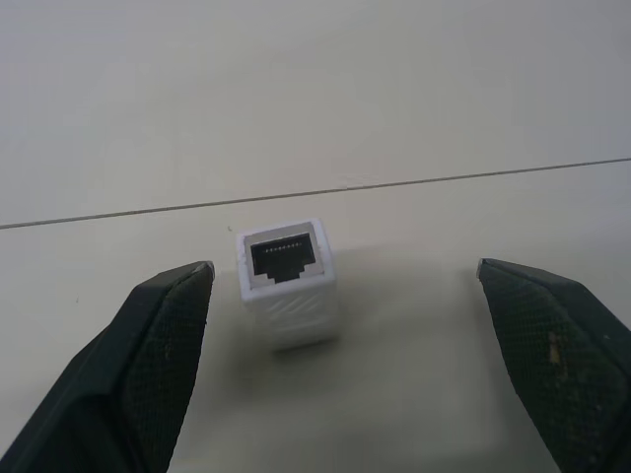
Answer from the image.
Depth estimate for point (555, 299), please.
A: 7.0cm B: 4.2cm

A

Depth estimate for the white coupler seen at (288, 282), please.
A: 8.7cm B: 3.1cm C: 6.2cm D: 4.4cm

A

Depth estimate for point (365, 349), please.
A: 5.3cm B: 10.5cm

B

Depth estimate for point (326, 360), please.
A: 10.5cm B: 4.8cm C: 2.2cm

A

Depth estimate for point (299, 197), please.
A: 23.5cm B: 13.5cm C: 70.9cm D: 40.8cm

B

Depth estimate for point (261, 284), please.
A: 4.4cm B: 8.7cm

B

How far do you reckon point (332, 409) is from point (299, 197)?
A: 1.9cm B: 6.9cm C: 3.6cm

B

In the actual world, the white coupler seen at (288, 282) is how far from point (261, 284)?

0.6cm

